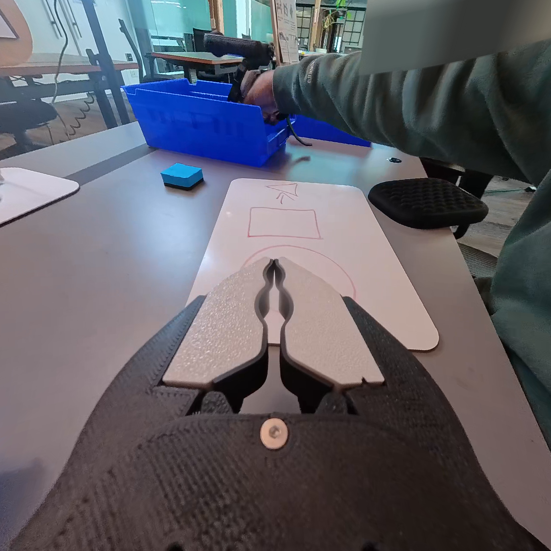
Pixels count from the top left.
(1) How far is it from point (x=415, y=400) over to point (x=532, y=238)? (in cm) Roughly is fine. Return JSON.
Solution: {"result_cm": 26}
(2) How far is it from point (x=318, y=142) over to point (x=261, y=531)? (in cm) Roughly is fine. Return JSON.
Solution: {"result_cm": 70}
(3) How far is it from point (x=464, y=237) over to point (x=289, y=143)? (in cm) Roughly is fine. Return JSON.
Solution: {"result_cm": 174}
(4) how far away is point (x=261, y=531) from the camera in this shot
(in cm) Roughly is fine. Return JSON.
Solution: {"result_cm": 4}
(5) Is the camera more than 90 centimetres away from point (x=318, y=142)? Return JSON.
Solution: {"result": false}
